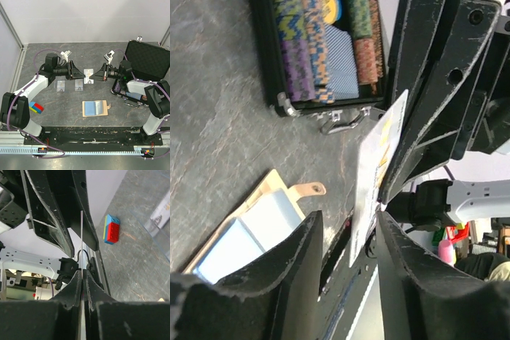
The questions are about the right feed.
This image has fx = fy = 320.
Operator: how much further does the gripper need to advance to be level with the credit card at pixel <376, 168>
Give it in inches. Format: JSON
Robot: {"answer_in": 0.7}
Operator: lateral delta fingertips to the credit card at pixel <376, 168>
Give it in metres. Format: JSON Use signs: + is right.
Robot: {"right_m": 0.013}
